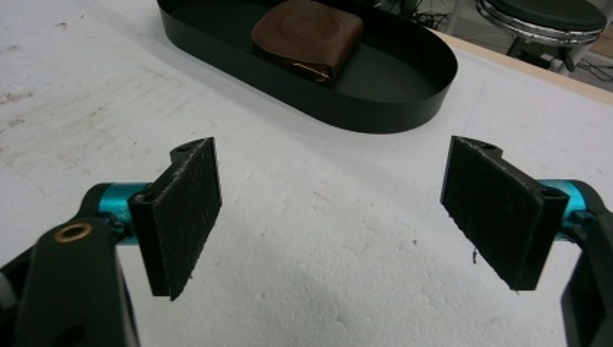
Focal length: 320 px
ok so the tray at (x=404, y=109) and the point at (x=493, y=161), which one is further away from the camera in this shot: tray at (x=404, y=109)
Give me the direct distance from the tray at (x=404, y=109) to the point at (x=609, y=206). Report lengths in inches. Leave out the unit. 6.0
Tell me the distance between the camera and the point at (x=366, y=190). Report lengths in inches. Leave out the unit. 7.9
